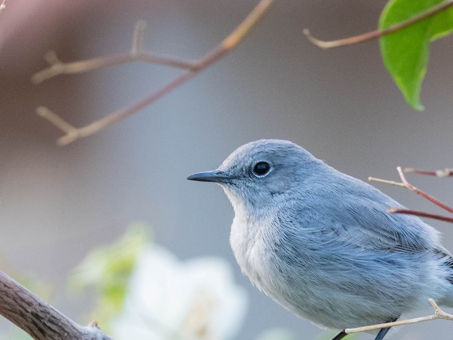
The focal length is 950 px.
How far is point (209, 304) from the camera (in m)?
0.392
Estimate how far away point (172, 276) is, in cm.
39.3
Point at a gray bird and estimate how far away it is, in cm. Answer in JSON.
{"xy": [338, 249], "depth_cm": 33.0}
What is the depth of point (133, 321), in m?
0.394
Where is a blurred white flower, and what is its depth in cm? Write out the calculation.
Pixel: (180, 304)
Opposite edges: (124, 302), (246, 307)
Size in pixels = √((246 - 124)² + (307 - 302)²) = 122 px
True size ≈ 5.0 cm
Depth = focal length × true size / size in pixels = 950 × 5.0 / 122 = 38.9 cm
